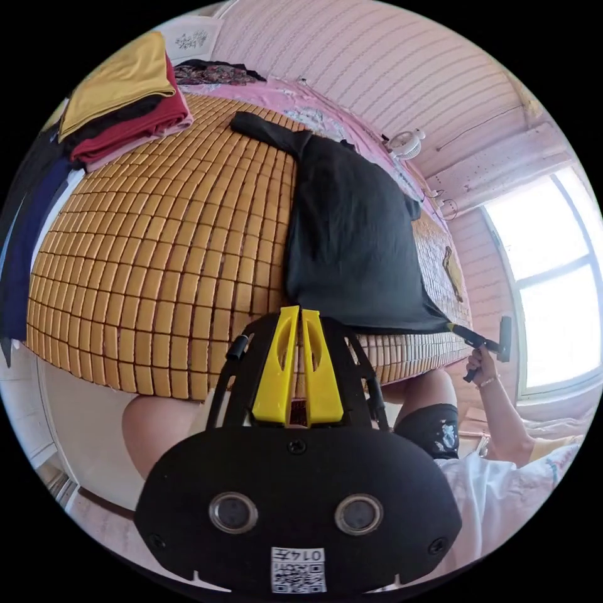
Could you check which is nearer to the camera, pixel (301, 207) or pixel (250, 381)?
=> pixel (250, 381)
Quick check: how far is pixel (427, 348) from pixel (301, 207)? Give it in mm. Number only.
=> 508
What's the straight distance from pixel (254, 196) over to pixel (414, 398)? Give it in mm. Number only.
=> 638
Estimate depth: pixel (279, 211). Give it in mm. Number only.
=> 294
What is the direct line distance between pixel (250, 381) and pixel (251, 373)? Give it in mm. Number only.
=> 4
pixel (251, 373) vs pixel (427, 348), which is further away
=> pixel (427, 348)
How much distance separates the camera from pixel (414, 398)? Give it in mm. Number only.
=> 421
